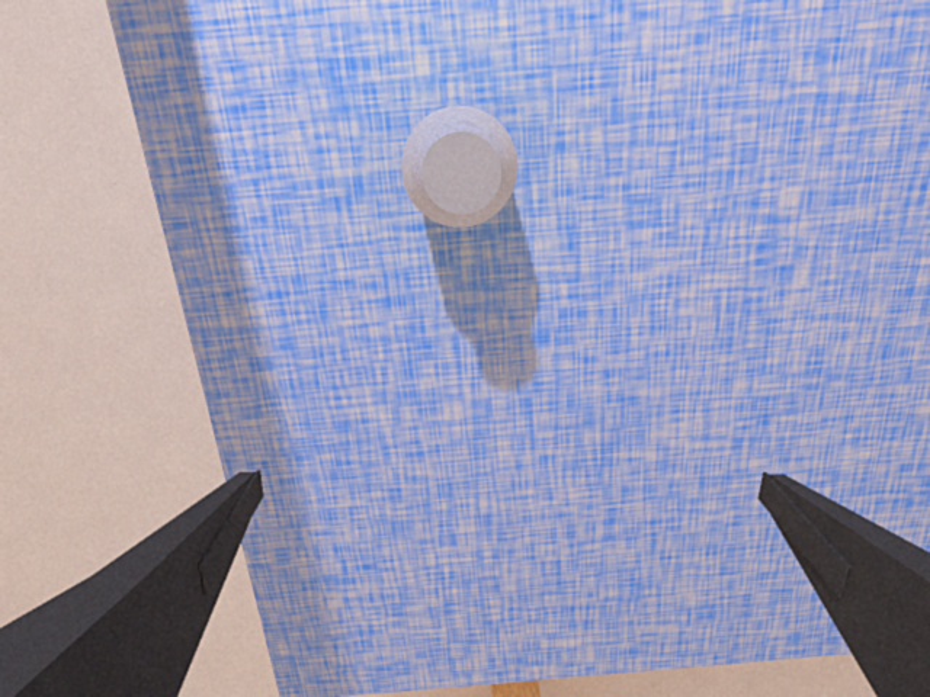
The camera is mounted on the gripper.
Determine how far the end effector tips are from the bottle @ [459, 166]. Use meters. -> 0.149 meters.
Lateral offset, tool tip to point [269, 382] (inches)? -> I'd say 5.1 inches to the left.
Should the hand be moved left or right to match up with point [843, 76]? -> My answer: right.
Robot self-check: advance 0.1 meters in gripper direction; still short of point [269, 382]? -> yes
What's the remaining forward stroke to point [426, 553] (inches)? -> Around 9.9 inches to go.
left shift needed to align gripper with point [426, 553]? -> yes
